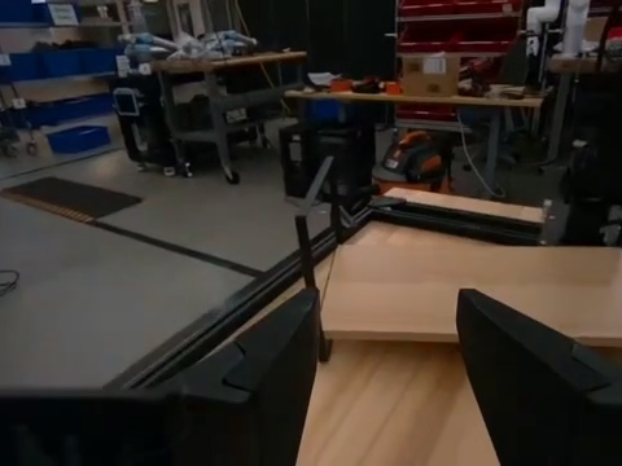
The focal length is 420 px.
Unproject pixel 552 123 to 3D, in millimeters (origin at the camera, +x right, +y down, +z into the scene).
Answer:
(1588, -722, 2603)

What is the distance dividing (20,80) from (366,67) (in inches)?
146.51

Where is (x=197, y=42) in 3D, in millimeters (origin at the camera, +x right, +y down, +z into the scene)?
(-935, -1596, 3613)

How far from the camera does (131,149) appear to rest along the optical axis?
437.8 cm

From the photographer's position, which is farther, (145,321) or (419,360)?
(145,321)

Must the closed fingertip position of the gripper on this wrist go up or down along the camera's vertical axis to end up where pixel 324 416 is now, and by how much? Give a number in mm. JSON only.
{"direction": "down", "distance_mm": 158}

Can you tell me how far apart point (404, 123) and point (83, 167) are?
3.402 m

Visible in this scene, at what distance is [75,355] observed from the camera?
6.275 feet

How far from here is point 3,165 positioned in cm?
496.8

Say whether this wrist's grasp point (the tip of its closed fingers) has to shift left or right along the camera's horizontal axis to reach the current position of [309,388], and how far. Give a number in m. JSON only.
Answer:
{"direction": "left", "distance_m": 0.022}

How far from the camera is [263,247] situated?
8.855 ft

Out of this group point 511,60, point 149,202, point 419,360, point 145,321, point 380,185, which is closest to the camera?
point 419,360

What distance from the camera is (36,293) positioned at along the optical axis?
95.61 inches

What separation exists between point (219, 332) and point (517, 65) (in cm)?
279.7

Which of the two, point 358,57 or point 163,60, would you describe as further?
point 358,57

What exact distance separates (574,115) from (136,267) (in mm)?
2897

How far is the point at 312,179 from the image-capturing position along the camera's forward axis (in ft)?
10.761

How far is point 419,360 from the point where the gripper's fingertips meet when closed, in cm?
38.5

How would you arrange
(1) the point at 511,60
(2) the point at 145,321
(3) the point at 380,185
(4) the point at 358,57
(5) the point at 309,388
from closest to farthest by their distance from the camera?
(5) the point at 309,388
(2) the point at 145,321
(3) the point at 380,185
(1) the point at 511,60
(4) the point at 358,57

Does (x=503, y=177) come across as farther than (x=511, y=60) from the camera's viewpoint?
Yes

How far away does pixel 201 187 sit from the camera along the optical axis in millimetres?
3869

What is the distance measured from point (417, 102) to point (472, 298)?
2801 millimetres

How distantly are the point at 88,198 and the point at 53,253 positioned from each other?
3.347 ft

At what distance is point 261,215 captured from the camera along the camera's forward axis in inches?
125.37

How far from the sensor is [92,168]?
460.3 cm

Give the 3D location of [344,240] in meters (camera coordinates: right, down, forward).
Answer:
(0.058, 0.012, 0.714)

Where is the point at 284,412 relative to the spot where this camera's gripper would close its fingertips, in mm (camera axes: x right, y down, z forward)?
(-26, 11, -35)
